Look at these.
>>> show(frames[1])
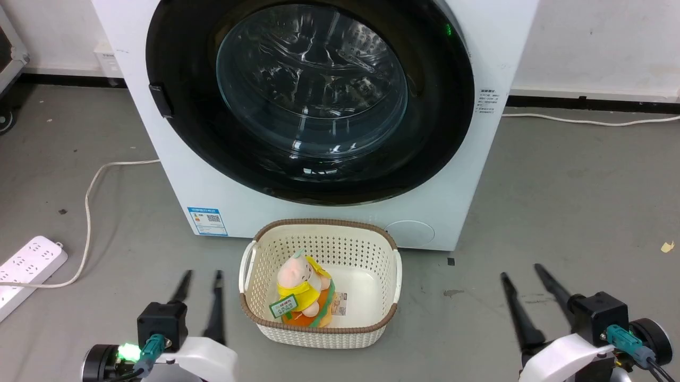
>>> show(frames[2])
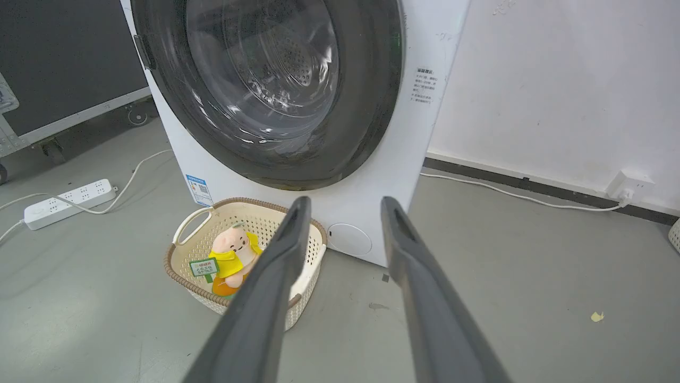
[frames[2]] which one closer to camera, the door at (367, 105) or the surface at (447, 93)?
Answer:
The door at (367, 105).
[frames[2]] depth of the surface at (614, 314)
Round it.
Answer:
59 centimetres.
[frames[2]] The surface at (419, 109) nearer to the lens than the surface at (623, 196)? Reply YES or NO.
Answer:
YES.
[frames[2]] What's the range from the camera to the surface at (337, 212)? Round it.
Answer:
58 centimetres.
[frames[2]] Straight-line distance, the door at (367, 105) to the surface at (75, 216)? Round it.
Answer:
97 centimetres.
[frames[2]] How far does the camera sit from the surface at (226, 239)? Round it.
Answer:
53 centimetres.
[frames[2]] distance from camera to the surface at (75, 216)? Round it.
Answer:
78 centimetres.
